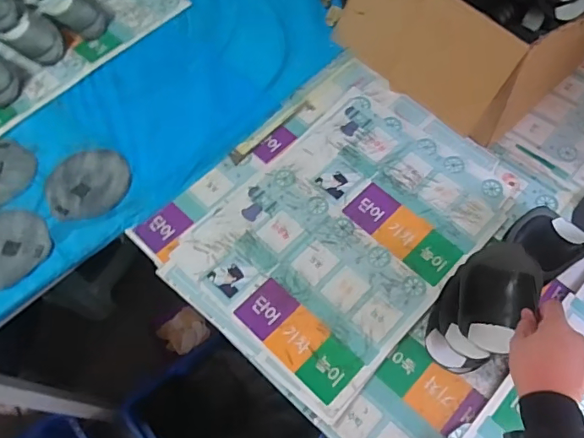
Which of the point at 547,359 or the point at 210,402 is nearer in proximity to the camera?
the point at 547,359

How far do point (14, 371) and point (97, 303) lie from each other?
366 mm

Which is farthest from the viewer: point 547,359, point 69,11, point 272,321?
point 69,11

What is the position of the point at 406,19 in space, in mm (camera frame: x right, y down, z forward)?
(198, -342, 812)

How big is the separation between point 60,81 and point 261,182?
0.541m

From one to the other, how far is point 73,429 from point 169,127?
86.8 centimetres

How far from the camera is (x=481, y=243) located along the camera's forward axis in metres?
0.810

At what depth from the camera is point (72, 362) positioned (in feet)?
4.866

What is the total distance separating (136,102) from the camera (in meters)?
1.069

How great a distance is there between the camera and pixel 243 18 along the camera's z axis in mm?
1174

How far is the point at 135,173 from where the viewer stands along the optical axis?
38.48 inches

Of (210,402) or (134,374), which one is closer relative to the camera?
(210,402)

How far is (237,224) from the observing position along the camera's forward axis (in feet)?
2.897

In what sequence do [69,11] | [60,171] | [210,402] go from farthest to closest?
[210,402]
[69,11]
[60,171]

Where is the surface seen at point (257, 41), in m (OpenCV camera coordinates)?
(-0.073, -0.404, 1.124)

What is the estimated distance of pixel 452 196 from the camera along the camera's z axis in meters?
0.855

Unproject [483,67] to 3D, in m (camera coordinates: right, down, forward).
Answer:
(0.313, -0.248, 0.753)

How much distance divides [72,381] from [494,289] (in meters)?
1.273

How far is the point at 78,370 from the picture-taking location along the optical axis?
58.34 inches

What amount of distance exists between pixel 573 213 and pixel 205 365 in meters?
1.066

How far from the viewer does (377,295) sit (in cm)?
78.8

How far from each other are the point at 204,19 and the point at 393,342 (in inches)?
34.62

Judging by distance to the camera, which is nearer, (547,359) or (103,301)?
(547,359)
